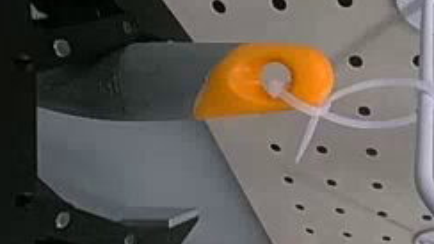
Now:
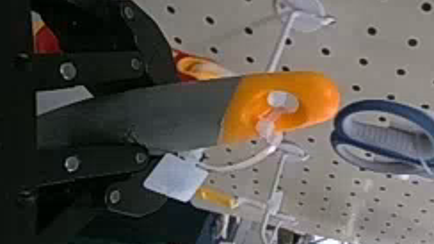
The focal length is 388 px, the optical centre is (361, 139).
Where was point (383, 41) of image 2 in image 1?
out of view
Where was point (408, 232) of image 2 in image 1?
out of view
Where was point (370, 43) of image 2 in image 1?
out of view
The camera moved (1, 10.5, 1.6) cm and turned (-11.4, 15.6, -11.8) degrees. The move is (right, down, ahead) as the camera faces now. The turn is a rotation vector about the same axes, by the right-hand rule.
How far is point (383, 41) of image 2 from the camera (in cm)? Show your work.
Match in image 1: out of view, so can't triangulate
Depth by eye: about 26.8 cm
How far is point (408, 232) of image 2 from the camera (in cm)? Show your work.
Match in image 1: out of view, so can't triangulate
Depth by eye: about 51.5 cm
